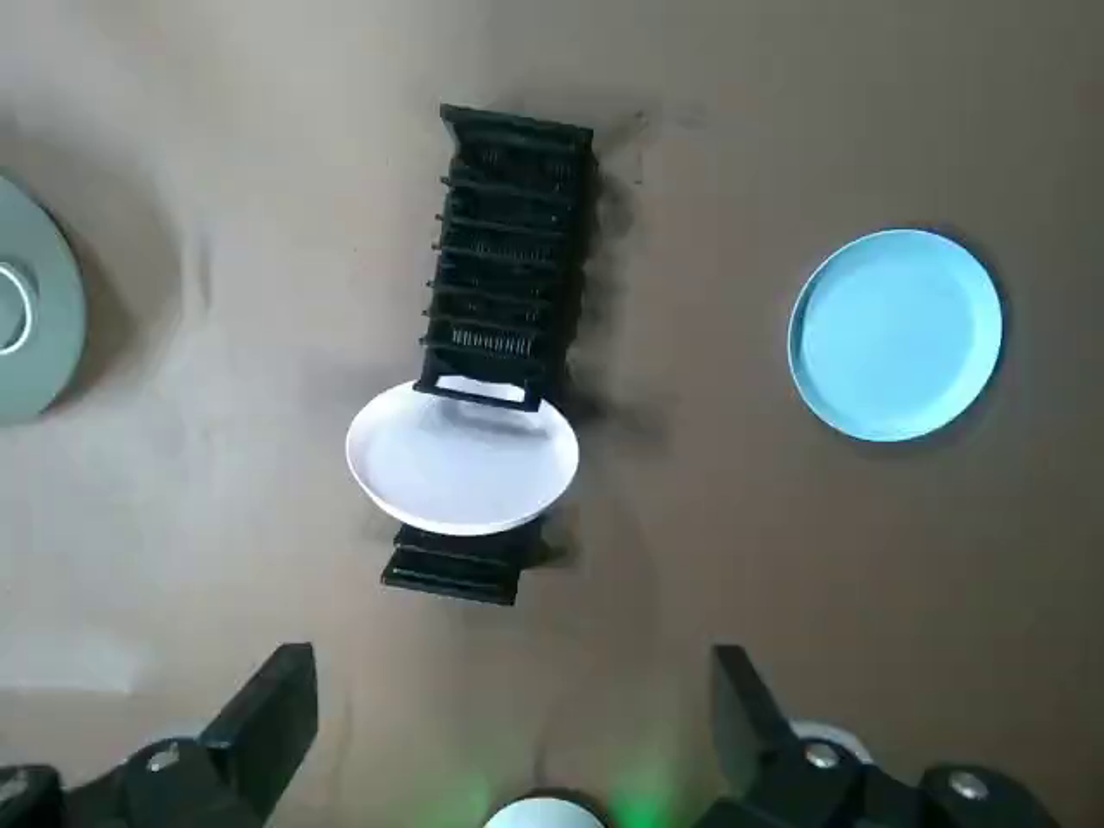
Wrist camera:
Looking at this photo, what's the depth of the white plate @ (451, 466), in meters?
The camera is 0.550 meters from the white plate @ (451, 466).

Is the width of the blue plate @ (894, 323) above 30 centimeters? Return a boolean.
False

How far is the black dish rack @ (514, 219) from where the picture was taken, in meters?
Estimated at 0.559 meters.

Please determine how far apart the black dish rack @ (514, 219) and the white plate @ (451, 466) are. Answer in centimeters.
Estimated: 21.2 centimeters.

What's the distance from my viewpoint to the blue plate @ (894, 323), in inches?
The camera is 23.4 inches from the blue plate @ (894, 323).

